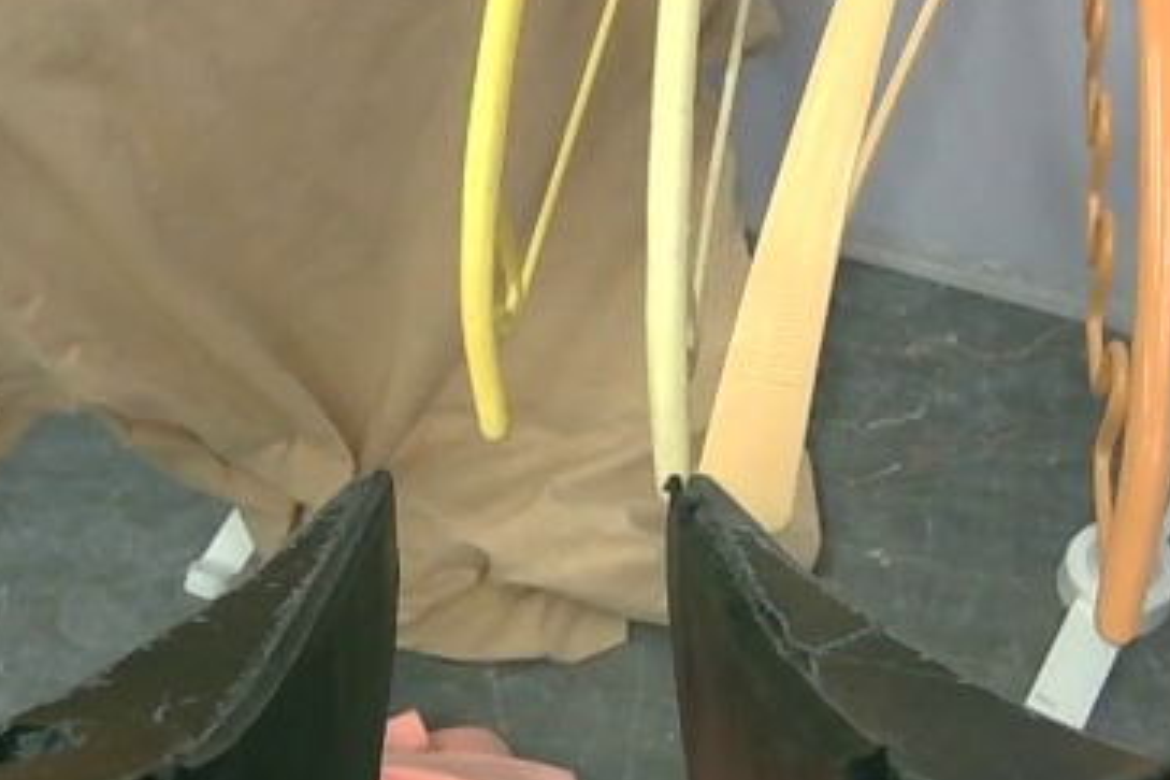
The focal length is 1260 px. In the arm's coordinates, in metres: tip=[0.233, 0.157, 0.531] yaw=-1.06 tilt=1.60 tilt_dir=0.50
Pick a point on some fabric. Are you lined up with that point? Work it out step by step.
Fabric: pixel (62, 107)
Spot straight below the gripper: below the image
Error right in the image ≈ -0.203 m
Error up in the image ≈ 0.297 m
Image right, in the arm's axes = (cos(yaw), sin(yaw)) = (cos(-1.06), sin(-1.06)) = (0.489, -0.872)
Image up, in the arm's axes = (-sin(yaw), cos(yaw)) = (0.872, 0.489)
Move = error right × image right + error up × image up = -0.203 × (0.489, -0.872) + 0.297 × (0.872, 0.489) = (0.160, 0.322) m
Goal = tip + move = (0.233, 0.157) + (0.160, 0.322) = (0.393, 0.479) m
Length of the move = √(0.160² + 0.322²) = 0.360 m
Lined up (within 0.02 m)? 0.360 ≥ 0.02, so no
